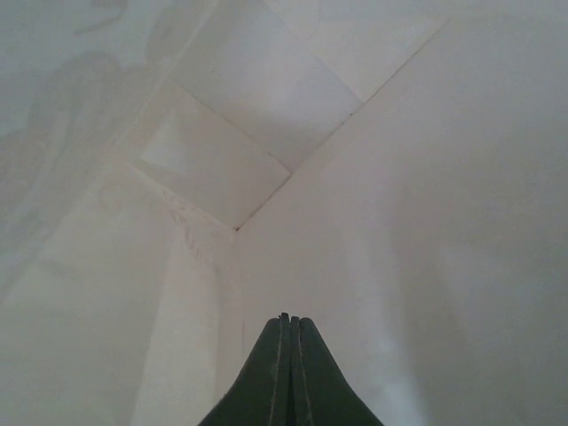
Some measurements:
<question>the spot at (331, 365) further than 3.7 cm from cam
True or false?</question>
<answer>true</answer>
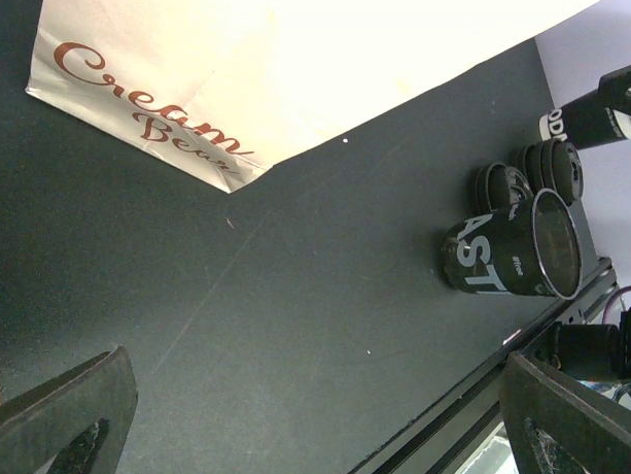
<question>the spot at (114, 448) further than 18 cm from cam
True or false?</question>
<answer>false</answer>
